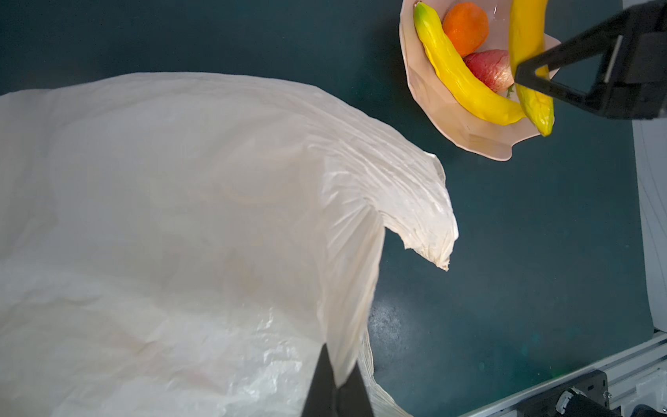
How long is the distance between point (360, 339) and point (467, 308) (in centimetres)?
34.7

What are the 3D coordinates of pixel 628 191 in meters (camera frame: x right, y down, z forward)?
(0.539, -0.029, 0.480)

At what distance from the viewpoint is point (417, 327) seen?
0.347 meters

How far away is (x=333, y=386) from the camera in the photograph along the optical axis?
0.072 metres

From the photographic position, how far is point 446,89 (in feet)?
1.081

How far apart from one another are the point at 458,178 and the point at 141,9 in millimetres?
404

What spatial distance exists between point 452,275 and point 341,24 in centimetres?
33.5

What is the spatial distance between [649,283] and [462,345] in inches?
16.84

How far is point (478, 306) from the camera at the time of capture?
0.378m

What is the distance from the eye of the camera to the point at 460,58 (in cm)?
31.9

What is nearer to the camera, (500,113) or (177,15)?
(177,15)

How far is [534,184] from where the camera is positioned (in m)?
0.413

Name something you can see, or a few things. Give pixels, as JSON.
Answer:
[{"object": "cream plastic bag", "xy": [166, 226]}]

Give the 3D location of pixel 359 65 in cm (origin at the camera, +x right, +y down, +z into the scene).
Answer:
(3.2, -16.4, 32.6)

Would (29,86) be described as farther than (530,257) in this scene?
No

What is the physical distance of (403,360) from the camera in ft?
1.117

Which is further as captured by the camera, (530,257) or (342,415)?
(530,257)

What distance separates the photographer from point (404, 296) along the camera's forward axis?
0.343 metres
